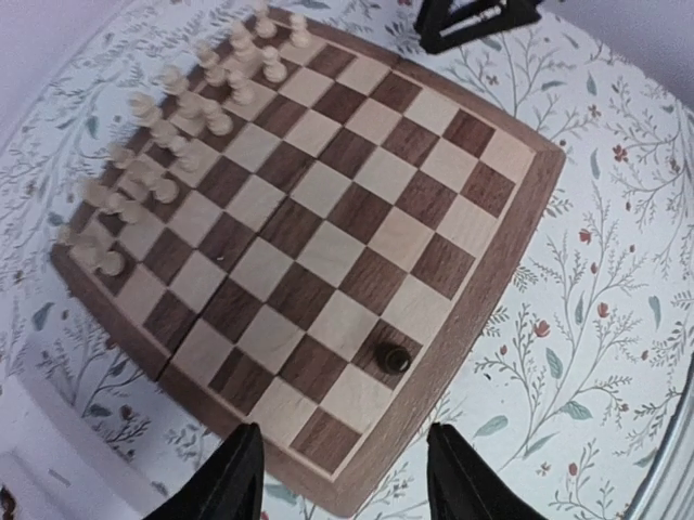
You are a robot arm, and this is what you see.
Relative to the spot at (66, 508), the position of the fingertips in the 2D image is higher.
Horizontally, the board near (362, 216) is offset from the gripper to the right.
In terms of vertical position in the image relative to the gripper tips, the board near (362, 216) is further up.
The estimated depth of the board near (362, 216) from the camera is 22.1 cm.
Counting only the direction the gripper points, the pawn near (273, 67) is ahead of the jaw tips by 21.7 cm.
